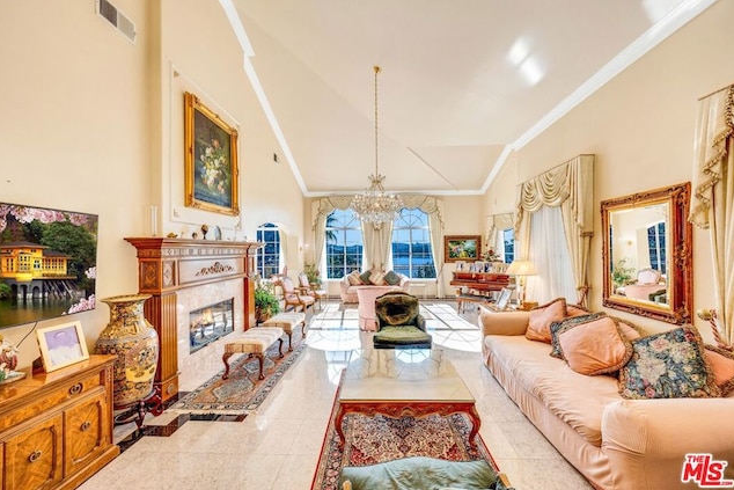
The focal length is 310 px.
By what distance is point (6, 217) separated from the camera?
205cm

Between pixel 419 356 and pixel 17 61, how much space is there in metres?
4.21

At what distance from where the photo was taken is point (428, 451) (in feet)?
8.19

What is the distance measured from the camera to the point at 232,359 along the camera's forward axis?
4.61 meters

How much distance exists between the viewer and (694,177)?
2.35 meters

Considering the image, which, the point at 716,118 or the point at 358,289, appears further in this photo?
the point at 358,289

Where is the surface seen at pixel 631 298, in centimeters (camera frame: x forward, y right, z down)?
(319, 269, 54)

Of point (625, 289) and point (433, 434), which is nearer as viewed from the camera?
point (433, 434)

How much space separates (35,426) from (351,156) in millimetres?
7563

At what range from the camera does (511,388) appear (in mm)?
3305

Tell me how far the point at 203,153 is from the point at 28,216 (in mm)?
2331

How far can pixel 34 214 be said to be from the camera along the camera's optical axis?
7.31 feet

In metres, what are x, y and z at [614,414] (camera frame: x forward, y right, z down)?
(1.86, 1.46, 1.00)

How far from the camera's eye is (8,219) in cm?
207

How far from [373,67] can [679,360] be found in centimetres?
481

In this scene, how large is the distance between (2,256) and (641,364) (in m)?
4.58

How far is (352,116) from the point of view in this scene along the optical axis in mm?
7042

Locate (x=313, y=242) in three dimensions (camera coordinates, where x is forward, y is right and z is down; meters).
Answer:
(10.27, -1.76, -0.08)

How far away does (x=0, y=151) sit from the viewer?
209 centimetres

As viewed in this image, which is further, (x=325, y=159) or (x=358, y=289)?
(x=325, y=159)

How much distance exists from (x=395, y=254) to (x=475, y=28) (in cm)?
754

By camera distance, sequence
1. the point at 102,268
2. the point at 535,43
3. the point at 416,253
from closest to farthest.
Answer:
the point at 102,268
the point at 535,43
the point at 416,253

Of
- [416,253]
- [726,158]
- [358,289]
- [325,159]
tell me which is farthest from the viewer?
[416,253]
